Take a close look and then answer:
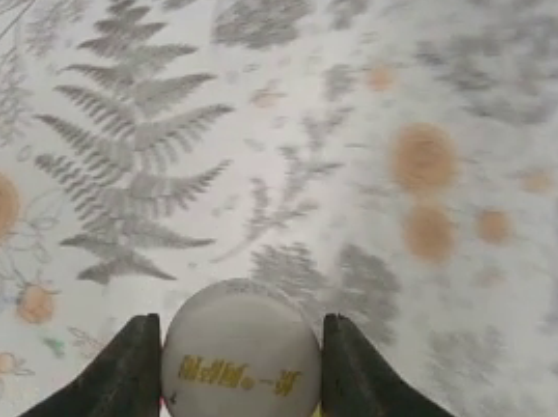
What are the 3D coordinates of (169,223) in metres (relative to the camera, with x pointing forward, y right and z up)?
(0.424, -0.058, -0.008)

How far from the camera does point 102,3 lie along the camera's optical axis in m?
0.432

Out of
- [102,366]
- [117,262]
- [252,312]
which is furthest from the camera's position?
[117,262]

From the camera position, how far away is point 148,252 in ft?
1.379

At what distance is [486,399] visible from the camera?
1.468ft

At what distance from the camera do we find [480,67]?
1.551 feet

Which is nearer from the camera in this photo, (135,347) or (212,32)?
(135,347)

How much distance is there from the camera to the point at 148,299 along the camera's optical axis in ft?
1.368

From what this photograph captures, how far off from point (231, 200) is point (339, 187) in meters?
0.060

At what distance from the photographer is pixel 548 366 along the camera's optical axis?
1.502 feet

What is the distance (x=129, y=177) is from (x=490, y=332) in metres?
0.215

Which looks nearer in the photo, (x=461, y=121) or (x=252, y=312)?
(x=252, y=312)

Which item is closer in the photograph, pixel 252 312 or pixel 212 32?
pixel 252 312

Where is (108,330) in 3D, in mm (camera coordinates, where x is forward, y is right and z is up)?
(411, -87, -62)

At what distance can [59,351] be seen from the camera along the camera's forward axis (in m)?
0.405

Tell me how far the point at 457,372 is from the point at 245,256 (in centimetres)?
13.3

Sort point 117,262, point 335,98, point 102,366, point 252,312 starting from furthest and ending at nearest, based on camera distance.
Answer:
point 335,98, point 117,262, point 252,312, point 102,366

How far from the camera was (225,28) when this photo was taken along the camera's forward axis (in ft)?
1.458

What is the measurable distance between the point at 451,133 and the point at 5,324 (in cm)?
26.2

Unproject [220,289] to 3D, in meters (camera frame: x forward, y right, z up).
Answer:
(0.145, -0.010, -0.014)

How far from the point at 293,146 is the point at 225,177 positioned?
42mm

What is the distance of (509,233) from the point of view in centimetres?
46.3

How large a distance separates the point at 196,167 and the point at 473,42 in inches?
6.98
